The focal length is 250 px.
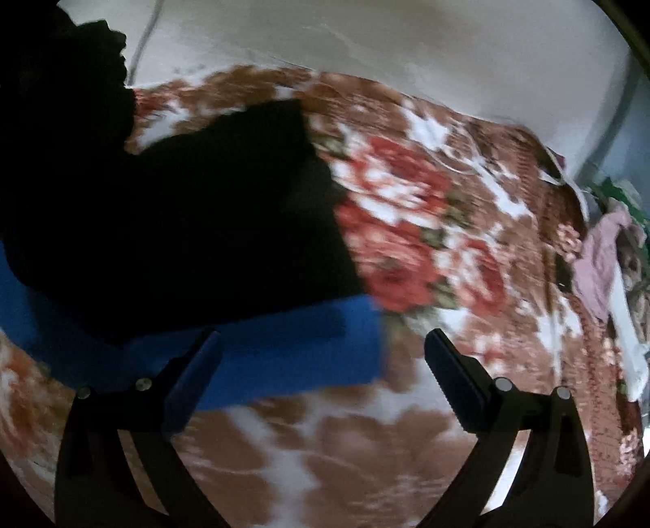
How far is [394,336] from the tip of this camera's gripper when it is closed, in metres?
0.11

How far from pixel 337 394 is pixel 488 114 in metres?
0.66

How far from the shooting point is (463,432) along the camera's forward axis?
16.3 centimetres

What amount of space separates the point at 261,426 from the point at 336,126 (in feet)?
1.30

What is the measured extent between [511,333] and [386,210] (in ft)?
0.75

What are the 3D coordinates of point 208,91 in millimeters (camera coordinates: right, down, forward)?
(-226, -331, 357)

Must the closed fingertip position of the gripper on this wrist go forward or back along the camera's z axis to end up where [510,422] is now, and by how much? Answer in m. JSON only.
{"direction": "back", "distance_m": 0.084}

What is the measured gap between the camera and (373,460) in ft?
0.47

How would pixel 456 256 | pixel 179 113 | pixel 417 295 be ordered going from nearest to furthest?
pixel 417 295 < pixel 456 256 < pixel 179 113

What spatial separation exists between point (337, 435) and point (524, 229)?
1.543 feet

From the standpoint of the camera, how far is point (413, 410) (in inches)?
6.83

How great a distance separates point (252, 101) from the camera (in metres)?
0.35

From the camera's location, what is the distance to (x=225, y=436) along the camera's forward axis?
0.429 feet

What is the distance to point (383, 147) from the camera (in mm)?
355

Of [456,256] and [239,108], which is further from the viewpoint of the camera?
[239,108]

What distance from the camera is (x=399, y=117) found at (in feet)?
1.25

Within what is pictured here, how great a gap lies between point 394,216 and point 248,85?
0.36 metres

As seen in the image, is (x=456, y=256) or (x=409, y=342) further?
(x=456, y=256)

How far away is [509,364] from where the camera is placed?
21.1cm

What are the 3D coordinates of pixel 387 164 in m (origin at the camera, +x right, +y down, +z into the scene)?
(0.094, -0.148, 0.345)

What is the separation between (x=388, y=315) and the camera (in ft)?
0.74

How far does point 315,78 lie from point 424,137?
0.23 m

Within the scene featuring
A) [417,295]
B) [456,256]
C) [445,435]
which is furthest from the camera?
[456,256]

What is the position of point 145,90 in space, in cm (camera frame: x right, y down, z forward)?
(-39.7, -38.0, 33.8)

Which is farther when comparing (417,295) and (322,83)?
(322,83)

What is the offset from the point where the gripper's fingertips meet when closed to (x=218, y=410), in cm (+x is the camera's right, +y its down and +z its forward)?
(-7.6, 6.7, 1.2)

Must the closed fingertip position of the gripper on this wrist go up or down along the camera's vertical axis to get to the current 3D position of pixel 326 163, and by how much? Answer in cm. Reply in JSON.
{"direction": "up", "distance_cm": 16.0}
